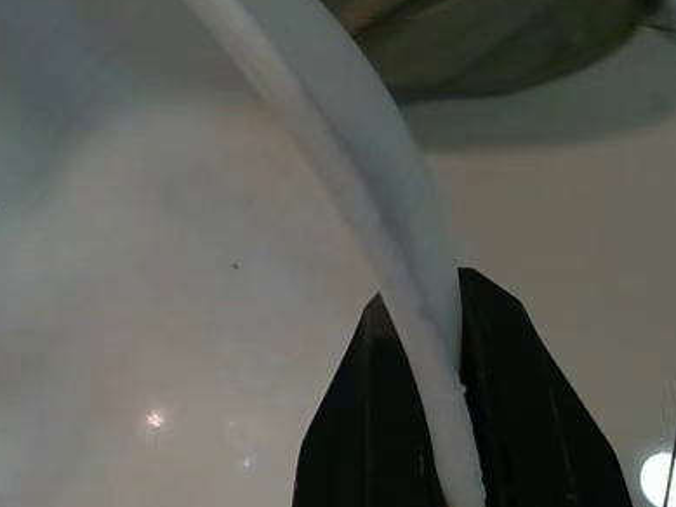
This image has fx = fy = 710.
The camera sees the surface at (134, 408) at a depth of 162 millimetres.
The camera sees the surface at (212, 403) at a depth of 154 millimetres.
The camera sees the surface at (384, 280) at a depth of 66 millimetres.
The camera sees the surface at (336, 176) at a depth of 61 millimetres.
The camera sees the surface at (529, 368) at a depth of 74 millimetres.
